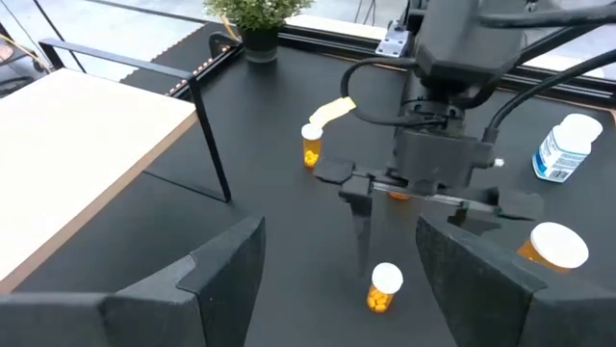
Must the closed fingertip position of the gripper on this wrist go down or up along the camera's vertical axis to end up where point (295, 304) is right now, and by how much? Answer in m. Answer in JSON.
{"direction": "down", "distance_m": 0.112}

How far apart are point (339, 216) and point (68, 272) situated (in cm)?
31.5

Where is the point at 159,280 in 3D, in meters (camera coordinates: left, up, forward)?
(0.031, -0.021, 0.064)

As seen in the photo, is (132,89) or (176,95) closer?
(132,89)

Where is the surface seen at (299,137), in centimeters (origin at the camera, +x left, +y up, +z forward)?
(1.7, 6.3, 49.9)

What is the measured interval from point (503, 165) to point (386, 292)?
30.8cm

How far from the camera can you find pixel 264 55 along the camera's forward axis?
2.122 ft

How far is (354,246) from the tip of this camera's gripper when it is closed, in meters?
0.27

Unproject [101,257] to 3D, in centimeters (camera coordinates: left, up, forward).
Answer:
(24.1, -9.4, 35.6)

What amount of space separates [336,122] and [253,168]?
163mm

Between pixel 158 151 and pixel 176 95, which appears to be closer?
pixel 158 151

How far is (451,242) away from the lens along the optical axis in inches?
3.24

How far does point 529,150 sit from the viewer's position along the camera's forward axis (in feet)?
1.55

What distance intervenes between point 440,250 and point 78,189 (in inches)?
9.96

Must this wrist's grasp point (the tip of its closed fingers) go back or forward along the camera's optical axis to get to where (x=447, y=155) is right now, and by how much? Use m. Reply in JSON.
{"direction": "forward", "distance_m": 0.097}

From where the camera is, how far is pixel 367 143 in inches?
19.22

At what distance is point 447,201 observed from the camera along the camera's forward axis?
262 millimetres

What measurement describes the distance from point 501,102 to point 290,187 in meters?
0.42

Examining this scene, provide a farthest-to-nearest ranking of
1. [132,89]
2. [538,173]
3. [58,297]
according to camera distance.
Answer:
1. [538,173]
2. [132,89]
3. [58,297]

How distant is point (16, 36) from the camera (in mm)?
2397

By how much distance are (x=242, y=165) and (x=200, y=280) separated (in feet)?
1.33

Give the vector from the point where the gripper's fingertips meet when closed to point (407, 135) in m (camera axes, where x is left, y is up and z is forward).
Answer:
(-0.058, 0.048, 0.109)

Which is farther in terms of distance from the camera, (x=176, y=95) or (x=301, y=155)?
(x=176, y=95)

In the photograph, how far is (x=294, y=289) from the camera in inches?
12.98

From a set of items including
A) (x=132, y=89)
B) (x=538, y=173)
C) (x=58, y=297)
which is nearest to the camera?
(x=58, y=297)

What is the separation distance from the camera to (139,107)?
1.004 ft

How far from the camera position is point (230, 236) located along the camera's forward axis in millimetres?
87
